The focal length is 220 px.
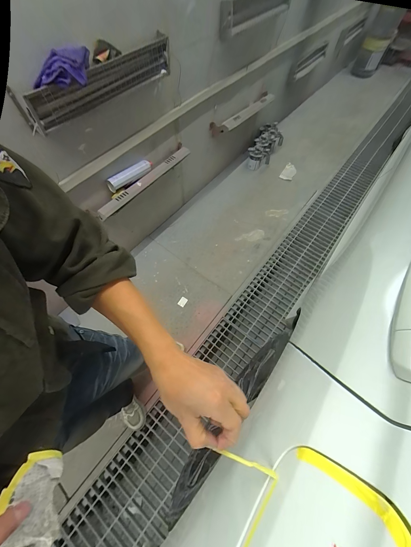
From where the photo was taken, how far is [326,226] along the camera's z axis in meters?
1.669

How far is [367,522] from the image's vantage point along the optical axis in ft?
0.600

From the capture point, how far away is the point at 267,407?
50.0 cm

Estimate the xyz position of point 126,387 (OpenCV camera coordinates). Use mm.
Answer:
(-370, 539, 1038)

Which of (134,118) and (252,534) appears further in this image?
(134,118)

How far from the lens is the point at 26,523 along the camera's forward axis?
8.53 inches

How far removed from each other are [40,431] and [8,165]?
37.6cm

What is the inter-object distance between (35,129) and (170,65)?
65.5 centimetres

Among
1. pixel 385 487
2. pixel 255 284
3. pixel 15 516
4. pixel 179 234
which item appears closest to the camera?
pixel 385 487

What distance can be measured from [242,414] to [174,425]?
3.402 feet

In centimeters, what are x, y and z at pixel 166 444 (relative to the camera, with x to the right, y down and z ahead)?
(-18.6, 81.5, 105.0)

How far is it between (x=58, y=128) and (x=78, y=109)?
10.2cm

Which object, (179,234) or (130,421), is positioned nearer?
(130,421)

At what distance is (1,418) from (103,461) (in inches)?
41.08

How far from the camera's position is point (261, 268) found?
150.7 centimetres

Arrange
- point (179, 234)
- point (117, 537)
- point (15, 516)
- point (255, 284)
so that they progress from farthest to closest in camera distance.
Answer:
point (179, 234), point (255, 284), point (117, 537), point (15, 516)

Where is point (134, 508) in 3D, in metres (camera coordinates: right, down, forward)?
(-0.303, 1.012, 0.947)

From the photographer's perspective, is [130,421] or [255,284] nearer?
[130,421]

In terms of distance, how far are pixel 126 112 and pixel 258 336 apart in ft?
4.159

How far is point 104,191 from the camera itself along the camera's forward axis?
1.089 m

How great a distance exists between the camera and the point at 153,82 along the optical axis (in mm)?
896

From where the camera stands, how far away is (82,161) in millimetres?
896

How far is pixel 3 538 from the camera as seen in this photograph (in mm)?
202
